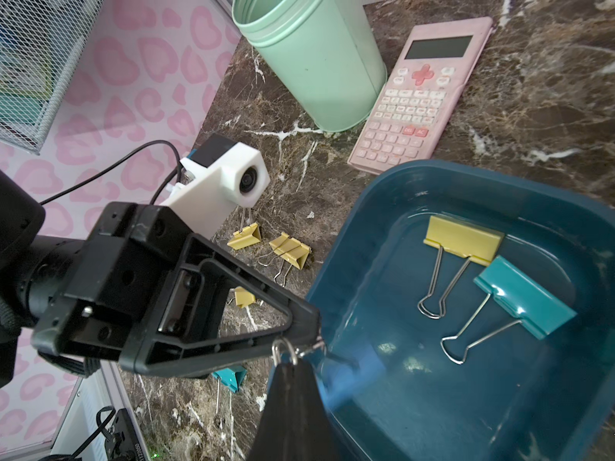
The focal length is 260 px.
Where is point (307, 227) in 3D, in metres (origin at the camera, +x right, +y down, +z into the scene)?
(-0.001, -0.003, 0.329)

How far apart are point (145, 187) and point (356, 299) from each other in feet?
1.704

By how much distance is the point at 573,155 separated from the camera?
21.5 centimetres

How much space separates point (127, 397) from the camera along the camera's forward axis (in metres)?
0.448

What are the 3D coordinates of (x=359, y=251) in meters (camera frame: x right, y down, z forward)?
(0.048, 0.018, 0.248)

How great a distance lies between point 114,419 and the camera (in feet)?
1.418

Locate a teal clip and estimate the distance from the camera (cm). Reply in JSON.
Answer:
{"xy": [524, 299], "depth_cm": 19.4}

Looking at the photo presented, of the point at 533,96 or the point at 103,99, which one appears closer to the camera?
the point at 533,96

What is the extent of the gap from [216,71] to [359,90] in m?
0.433

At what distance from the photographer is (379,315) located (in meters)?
0.253

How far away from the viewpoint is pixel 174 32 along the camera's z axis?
0.500 metres

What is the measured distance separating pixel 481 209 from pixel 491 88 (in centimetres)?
12.0

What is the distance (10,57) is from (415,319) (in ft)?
1.834

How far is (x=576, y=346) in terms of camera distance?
0.177 m

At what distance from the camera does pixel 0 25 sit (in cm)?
29.0

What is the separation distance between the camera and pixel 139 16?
0.455 meters

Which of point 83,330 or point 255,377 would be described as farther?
point 255,377

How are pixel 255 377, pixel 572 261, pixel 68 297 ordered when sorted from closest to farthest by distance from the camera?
pixel 68 297
pixel 572 261
pixel 255 377

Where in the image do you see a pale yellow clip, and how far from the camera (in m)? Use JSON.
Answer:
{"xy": [463, 239], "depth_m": 0.225}
